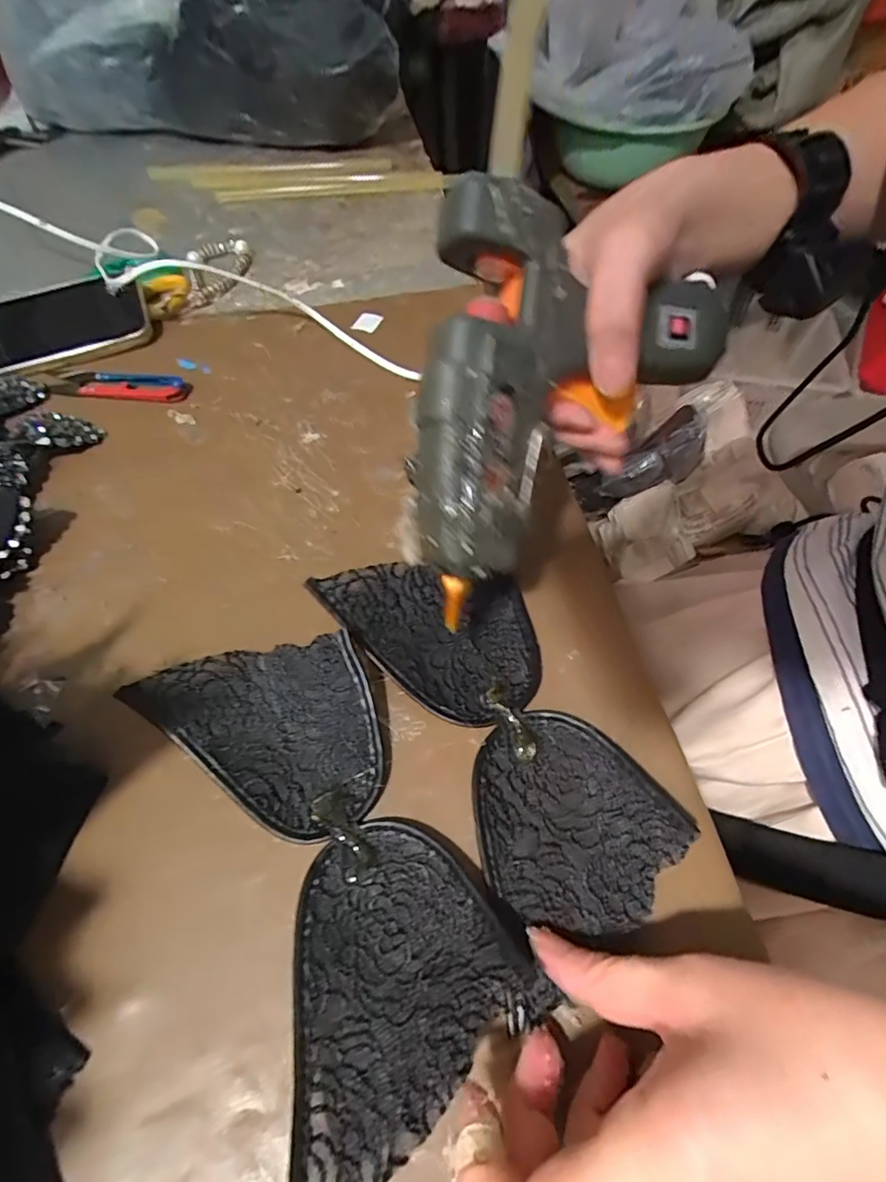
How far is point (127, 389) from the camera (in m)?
0.403
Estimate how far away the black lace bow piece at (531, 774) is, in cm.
25.7
